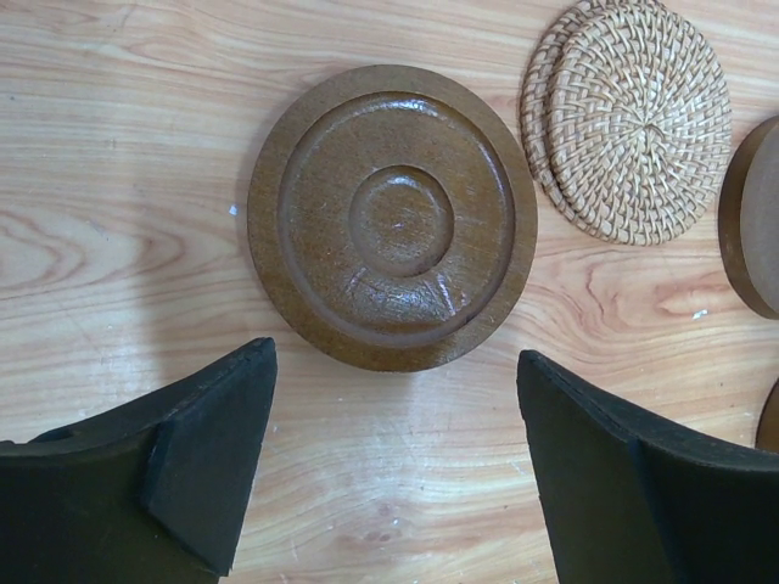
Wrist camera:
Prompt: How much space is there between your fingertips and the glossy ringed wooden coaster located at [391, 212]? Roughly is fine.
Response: The fingertips are 5 cm from the glossy ringed wooden coaster located at [391, 212].

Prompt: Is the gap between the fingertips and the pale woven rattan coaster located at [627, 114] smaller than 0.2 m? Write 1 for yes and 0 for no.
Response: 1

